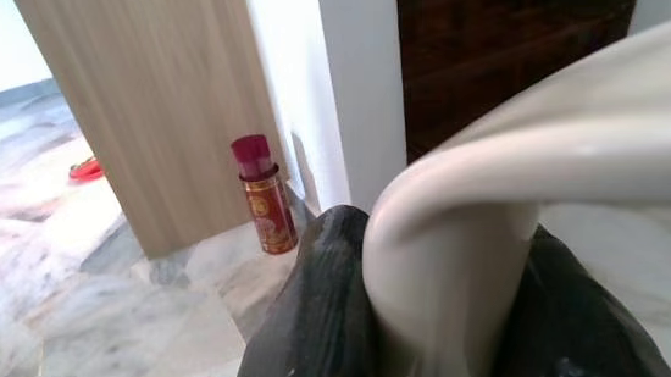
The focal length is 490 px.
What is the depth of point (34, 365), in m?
1.12
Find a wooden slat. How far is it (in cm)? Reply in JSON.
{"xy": [142, 31], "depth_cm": 111.5}
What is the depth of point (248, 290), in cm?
123.5
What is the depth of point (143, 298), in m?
1.26
